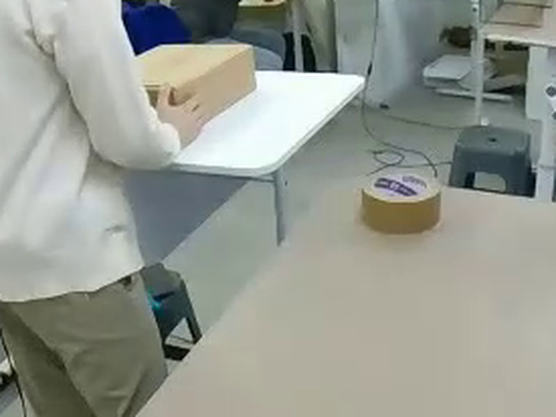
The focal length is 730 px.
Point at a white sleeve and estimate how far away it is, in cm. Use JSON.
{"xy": [96, 59], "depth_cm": 94.9}
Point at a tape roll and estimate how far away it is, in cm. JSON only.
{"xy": [401, 201], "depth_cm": 94.1}
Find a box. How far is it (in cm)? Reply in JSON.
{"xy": [217, 71], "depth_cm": 141.7}
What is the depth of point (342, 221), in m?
1.009
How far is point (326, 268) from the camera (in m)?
0.911
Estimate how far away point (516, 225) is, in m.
0.959
